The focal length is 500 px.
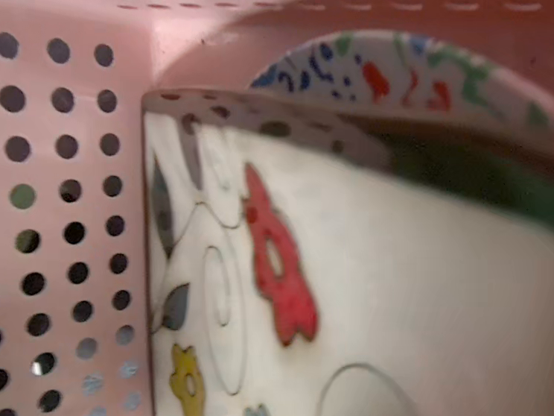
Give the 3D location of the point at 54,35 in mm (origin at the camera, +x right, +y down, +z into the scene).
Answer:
(-66, -48, 181)

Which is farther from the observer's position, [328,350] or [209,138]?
[209,138]

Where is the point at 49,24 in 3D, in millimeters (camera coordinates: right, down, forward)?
(-67, -51, 180)

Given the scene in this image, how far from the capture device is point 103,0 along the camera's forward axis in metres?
0.176

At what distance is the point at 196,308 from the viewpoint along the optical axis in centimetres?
17.2

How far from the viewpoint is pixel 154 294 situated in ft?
0.689

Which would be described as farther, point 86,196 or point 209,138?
point 86,196

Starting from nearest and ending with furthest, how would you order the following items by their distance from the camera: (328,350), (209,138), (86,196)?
(328,350) < (209,138) < (86,196)

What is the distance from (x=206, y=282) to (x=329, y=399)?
70 millimetres

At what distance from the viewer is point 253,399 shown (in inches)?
5.41

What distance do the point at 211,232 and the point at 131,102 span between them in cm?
6.9

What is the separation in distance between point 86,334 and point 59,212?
0.144 ft

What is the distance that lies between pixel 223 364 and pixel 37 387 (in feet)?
0.258

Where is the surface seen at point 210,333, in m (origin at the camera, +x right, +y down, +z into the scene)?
(-0.020, 0.038, 0.164)

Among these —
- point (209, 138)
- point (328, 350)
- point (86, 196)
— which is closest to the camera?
point (328, 350)

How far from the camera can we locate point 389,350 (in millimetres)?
84

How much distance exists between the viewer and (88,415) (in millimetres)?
208

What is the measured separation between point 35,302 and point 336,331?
13.0cm

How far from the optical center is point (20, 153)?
0.601ft

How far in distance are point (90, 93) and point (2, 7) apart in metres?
0.031

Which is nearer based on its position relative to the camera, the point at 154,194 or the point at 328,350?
the point at 328,350

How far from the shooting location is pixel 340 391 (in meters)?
0.098

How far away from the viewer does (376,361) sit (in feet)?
0.287
